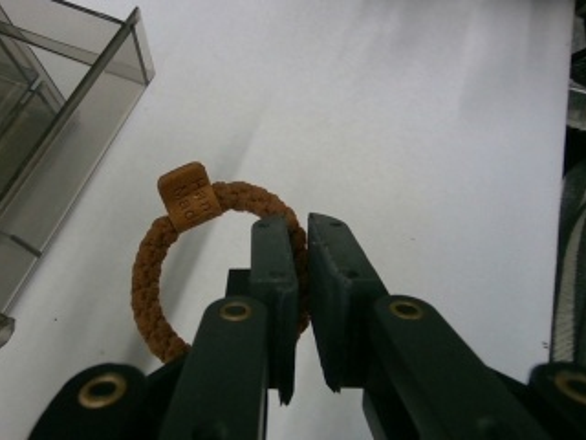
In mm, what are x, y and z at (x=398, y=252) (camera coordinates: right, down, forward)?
(51, 16, 201)

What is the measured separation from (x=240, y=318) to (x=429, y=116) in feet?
0.671

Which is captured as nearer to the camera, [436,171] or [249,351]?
[249,351]

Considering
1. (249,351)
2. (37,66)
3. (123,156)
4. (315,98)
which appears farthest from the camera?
(315,98)

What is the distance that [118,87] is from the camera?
0.419 ft

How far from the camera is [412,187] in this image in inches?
8.52

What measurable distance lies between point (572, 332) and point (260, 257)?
0.646 feet

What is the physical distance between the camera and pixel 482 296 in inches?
7.69

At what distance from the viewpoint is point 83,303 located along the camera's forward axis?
0.176m

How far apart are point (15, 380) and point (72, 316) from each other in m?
0.033

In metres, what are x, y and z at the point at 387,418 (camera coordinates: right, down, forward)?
(0.015, 0.033, 0.066)

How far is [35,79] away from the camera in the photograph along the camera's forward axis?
0.177 meters

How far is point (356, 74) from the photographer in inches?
9.65

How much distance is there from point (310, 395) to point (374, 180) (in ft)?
0.368

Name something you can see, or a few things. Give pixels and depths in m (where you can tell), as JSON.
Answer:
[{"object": "brown braided cord ring", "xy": [158, 266]}, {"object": "small cube-shaped brown bead", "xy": [187, 195], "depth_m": 0.092}]

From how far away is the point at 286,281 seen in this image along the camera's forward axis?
0.076m

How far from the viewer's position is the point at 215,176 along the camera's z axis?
20.8 cm

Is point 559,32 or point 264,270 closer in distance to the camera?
point 264,270
